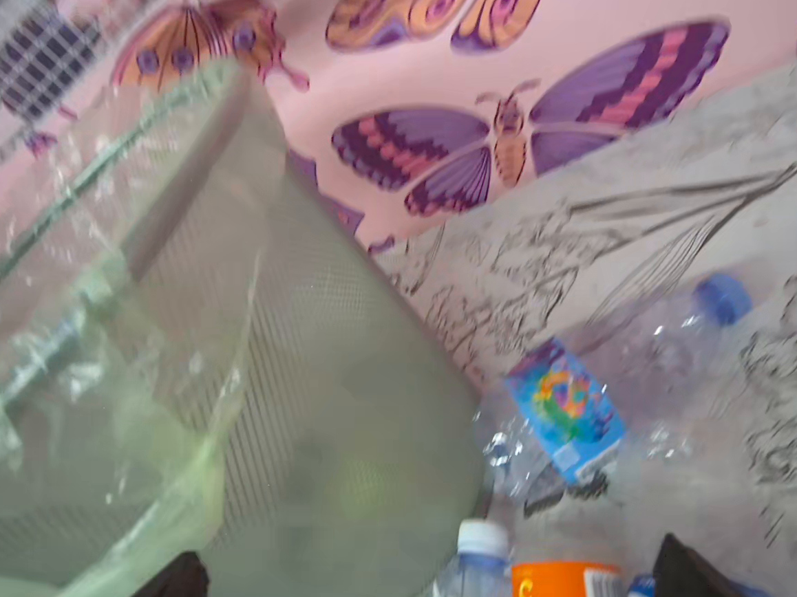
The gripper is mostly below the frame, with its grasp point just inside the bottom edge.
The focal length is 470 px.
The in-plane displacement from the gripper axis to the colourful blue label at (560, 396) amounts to 3 in right and 3 in down.
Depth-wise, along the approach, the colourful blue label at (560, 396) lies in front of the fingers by 7 in.
